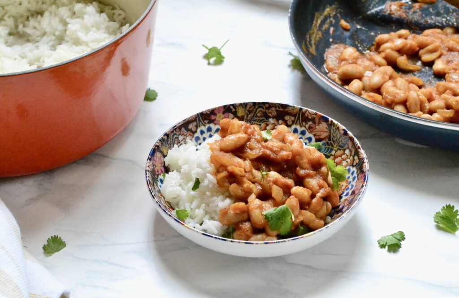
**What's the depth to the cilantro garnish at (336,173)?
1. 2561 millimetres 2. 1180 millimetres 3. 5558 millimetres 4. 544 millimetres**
4

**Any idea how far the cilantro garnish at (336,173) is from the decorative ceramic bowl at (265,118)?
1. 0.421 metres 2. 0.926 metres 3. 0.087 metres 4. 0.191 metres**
3

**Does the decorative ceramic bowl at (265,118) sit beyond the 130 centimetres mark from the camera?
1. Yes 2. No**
2

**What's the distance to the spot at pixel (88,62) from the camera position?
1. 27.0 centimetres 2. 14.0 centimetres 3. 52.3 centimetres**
3

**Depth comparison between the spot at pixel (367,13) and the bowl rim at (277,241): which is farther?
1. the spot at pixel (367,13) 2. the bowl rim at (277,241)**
1

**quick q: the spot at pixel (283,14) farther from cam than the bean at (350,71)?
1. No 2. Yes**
2

